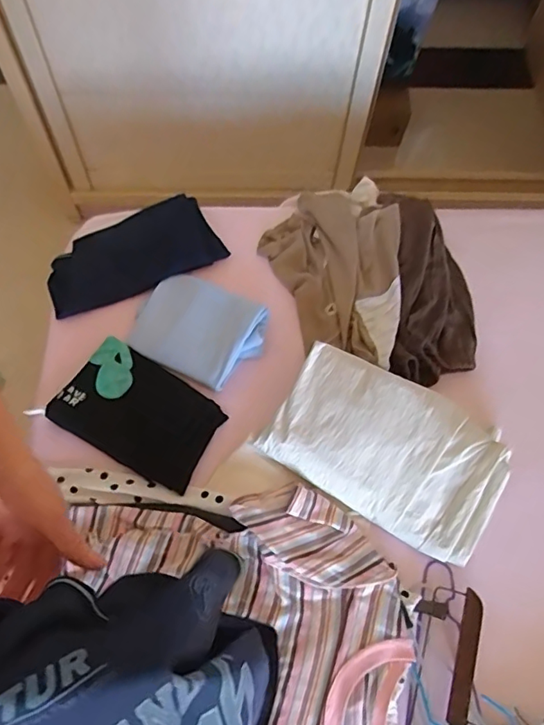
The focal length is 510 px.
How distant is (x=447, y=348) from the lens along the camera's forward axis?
2.828ft

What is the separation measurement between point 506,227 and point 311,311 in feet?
1.48

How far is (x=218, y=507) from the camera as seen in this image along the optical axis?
2.359 ft

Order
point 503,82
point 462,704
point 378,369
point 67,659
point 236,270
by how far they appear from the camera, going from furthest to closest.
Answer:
point 503,82 > point 236,270 > point 378,369 > point 462,704 > point 67,659

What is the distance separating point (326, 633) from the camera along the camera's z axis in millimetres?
654

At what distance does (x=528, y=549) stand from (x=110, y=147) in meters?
1.33

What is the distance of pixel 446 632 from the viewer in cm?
67.0

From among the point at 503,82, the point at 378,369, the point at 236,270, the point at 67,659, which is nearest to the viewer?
the point at 67,659

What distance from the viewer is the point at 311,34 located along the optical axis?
114.1 centimetres

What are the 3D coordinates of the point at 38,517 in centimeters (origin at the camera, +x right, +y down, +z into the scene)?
(-17.6, 11.8, 36.5)

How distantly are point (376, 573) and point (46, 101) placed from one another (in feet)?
4.03

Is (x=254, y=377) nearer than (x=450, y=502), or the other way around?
(x=450, y=502)

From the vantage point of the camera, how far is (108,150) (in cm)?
140.7

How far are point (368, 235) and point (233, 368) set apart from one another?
0.34 m

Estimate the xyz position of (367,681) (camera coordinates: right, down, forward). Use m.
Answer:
(0.122, 0.413, 0.625)

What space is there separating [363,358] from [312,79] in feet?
2.44

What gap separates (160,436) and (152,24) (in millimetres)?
901

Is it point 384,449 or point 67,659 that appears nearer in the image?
point 67,659

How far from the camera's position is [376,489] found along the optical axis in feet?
2.37

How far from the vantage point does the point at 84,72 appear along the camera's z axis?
121.9 centimetres

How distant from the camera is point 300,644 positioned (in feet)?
2.13

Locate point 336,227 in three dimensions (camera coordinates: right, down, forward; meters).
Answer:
(0.112, -0.235, 0.956)

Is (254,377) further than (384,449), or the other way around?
(254,377)
